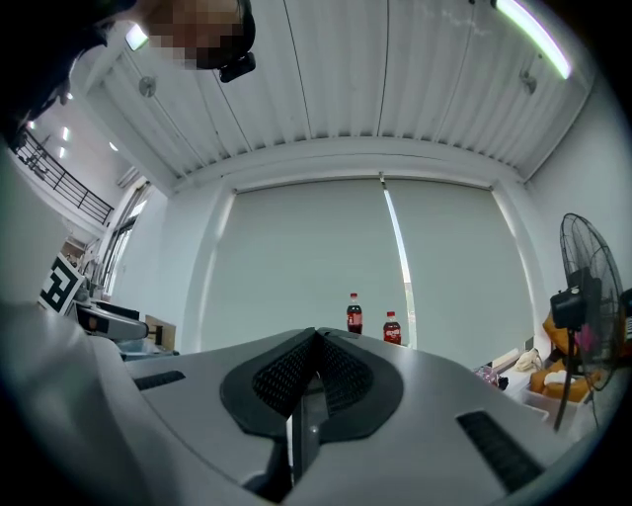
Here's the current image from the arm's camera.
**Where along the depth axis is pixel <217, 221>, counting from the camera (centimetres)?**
It's roughly 136.4 centimetres from the lens.

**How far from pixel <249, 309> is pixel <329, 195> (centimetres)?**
My estimate is 127.0 centimetres.

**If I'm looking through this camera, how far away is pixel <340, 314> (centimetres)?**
About 99.6 centimetres from the camera.

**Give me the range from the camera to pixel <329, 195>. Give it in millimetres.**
Maybe 1422 millimetres.

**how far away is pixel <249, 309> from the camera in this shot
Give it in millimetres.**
It's roughly 1073 millimetres from the lens.

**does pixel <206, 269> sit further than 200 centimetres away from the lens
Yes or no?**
No

